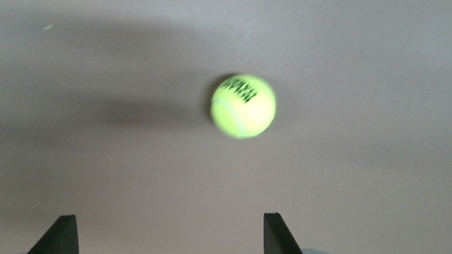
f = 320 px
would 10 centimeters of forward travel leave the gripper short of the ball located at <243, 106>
yes
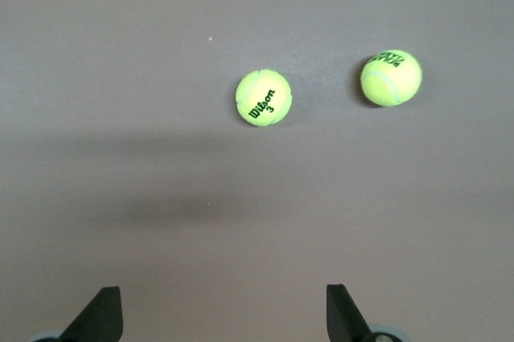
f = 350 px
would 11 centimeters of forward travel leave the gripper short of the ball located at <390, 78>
yes
